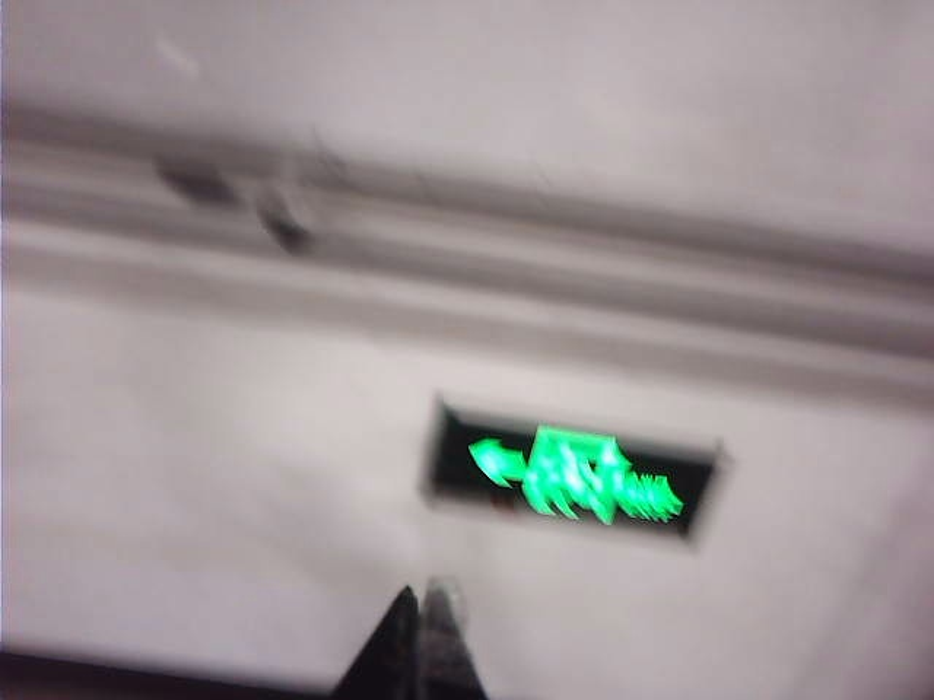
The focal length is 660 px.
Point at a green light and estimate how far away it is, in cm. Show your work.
Position in the image: (581, 470)
Edges: (474, 459), (670, 490)
Apparent size = sqrt((670 - 474)**2 + (490 - 459)**2) = 198 px
Real size ~ 26.6 cm
Depth = focal length * real size / apparent size = 660 * 26.6 / 198 = 88.7 cm
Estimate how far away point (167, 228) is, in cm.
76.4
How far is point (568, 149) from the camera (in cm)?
41.2
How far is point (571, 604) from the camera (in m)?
0.989
